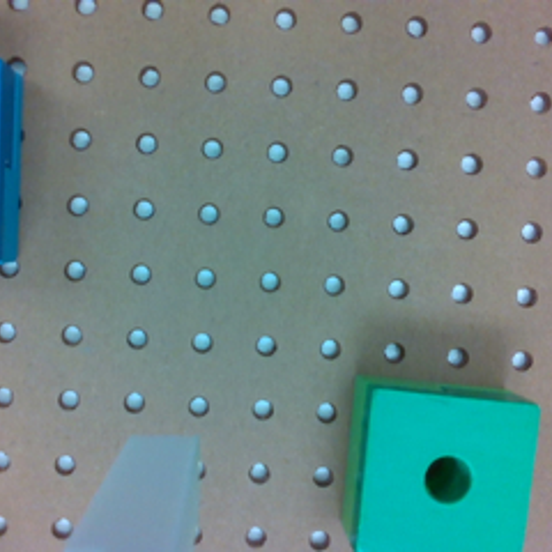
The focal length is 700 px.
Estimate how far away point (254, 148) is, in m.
0.273
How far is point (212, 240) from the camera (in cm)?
27.4
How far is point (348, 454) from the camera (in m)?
0.278
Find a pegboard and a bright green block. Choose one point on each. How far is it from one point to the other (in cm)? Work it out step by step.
Pegboard: at (419, 173), depth ≈ 27.6 cm
Bright green block: at (440, 468), depth ≈ 27.3 cm
Offset across the image ≈ 11.4 cm
Depth offset = 27.6 - 27.3 = 0.3 cm
Distance = √(offset across the image² + depth offset²) = √(11.4² + 0.3²) = 11.4 cm
